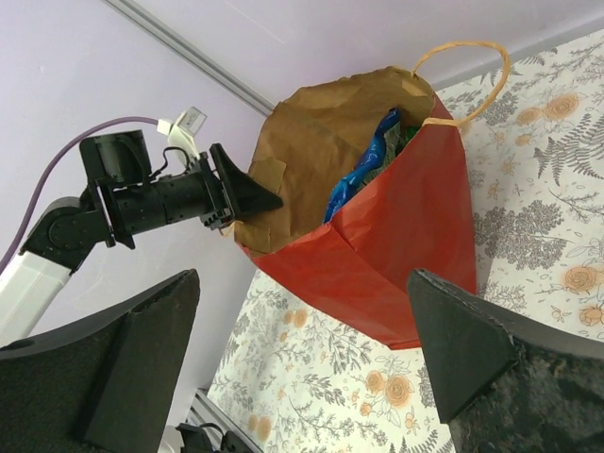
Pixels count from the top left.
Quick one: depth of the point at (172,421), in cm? 86.2 centimetres
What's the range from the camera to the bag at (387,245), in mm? 338 millimetres
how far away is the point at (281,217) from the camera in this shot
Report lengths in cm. 49.6 centimetres
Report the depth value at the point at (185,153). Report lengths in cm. 47.8 centimetres
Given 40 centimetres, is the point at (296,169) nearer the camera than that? No
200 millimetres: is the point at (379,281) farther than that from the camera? Yes
